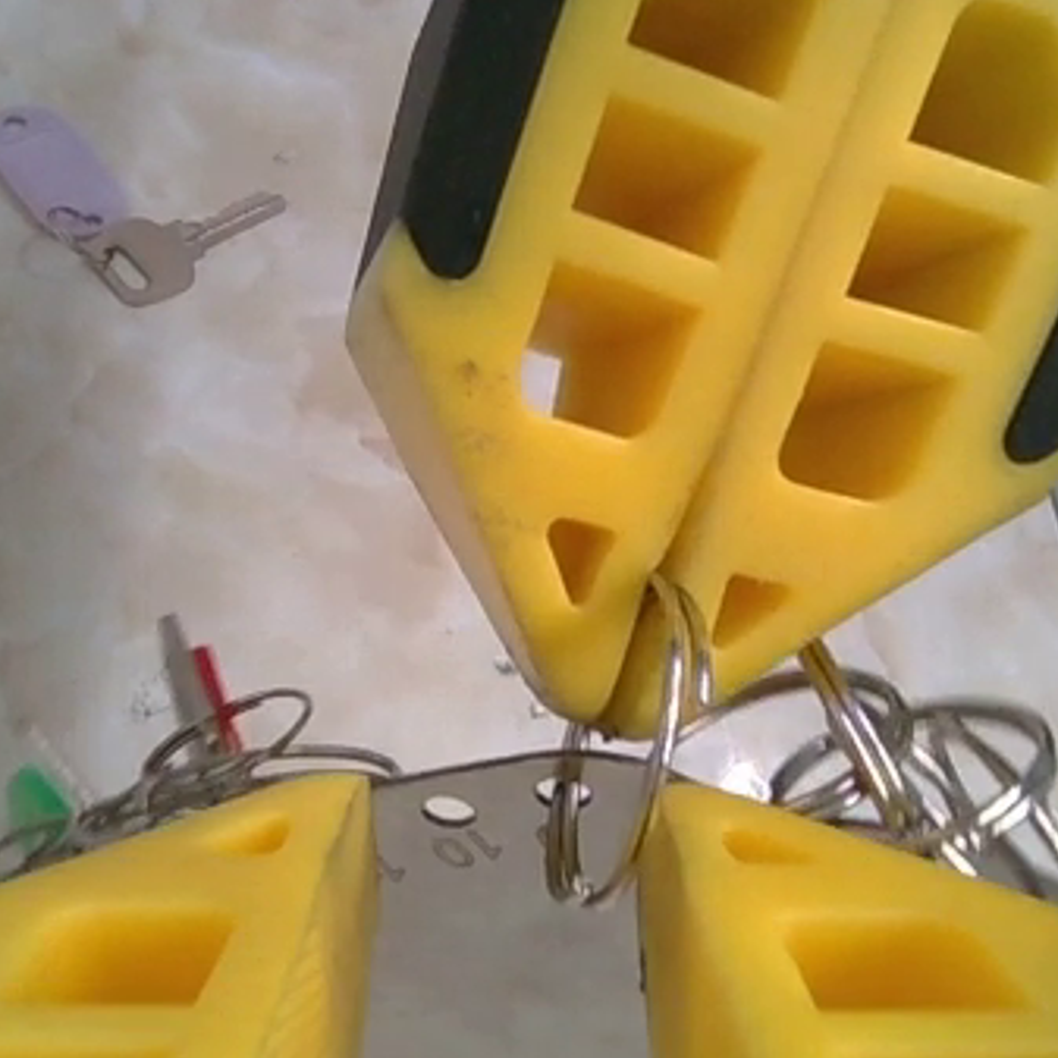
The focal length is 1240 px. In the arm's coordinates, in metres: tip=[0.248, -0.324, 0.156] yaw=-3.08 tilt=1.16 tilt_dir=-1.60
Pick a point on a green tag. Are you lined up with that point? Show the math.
Green tag: pixel (36, 805)
Spot straight below the gripper: below the picture
Error right in the picture ≈ -0.057 m
Error up in the picture ≈ 0.050 m
Picture right, in the arm's axes = (cos(yaw), sin(yaw)) = (cos(-3.08), sin(-3.08)) = (-0.998, -0.062)
Picture up, in the arm's axes = (-sin(yaw), cos(yaw)) = (0.062, -0.998)
Move = error right × picture right + error up × picture up = -0.057 × (-0.998, -0.062) + 0.050 × (0.062, -0.998) = (0.060, -0.046) m
New position = tip + move = (0.248, -0.324) + (0.060, -0.046) = (0.308, -0.370) m
Distance to move = √(0.060² + (-0.046)²) = 0.076 m
Lined up (within 0.02 m)? 0.076 ≥ 0.02, so no
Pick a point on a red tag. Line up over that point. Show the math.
Red tag: pixel (224, 723)
Spot straight below the gripper: below the picture
Error right in the picture ≈ -0.026 m
Error up in the picture ≈ 0.069 m
Picture right, in the arm's axes = (cos(yaw), sin(yaw)) = (cos(-3.08), sin(-3.08)) = (-0.998, -0.062)
Picture up, in the arm's axes = (-sin(yaw), cos(yaw)) = (0.062, -0.998)
Move = error right × picture right + error up × picture up = -0.026 × (-0.998, -0.062) + 0.069 × (0.062, -0.998) = (0.030, -0.067) m
New position = tip + move = (0.248, -0.324) + (0.030, -0.067) = (0.278, -0.391) m
Distance to move = √(0.030² + (-0.067)²) = 0.073 m
Lined up to begin with (within 0.02 m)? 0.073 ≥ 0.02, so no
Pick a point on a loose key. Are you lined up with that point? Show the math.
Loose key: pixel (161, 259)
Spot straight below the gripper: below the picture
Error right in the picture ≈ -0.059 m
Error up in the picture ≈ 0.184 m
Picture right, in the arm's axes = (cos(yaw), sin(yaw)) = (cos(-3.08), sin(-3.08)) = (-0.998, -0.062)
Picture up, in the arm's axes = (-sin(yaw), cos(yaw)) = (0.062, -0.998)
Move = error right × picture right + error up × picture up = -0.059 × (-0.998, -0.062) + 0.184 × (0.062, -0.998) = (0.070, -0.180) m
New position = tip + move = (0.248, -0.324) + (0.070, -0.180) = (0.318, -0.504) m
Distance to move = √(0.070² + (-0.180)²) = 0.193 m
Lined up (within 0.02 m)? 0.193 ≥ 0.02, so no
